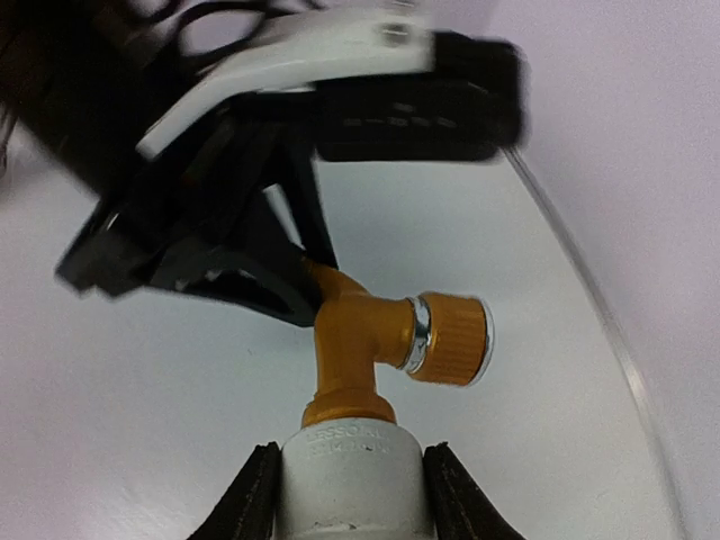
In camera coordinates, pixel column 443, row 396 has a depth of 319 mm.
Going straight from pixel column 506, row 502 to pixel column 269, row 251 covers 302 mm.
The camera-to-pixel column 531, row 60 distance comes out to 479 mm.
